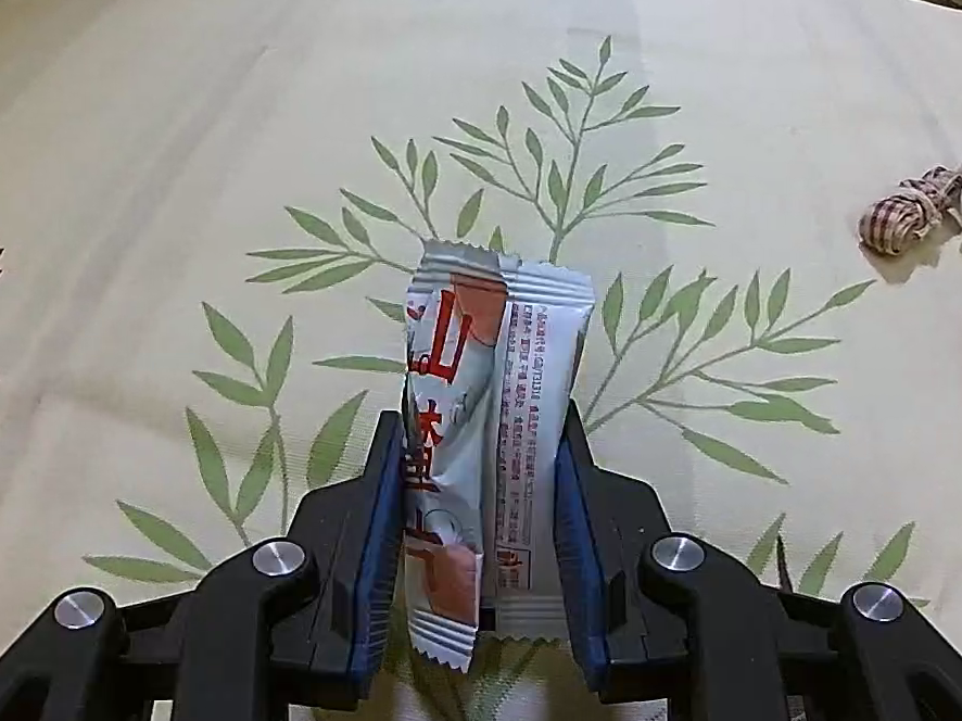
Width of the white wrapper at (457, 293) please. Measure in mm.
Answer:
13 millimetres
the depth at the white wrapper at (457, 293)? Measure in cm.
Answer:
10.7 centimetres
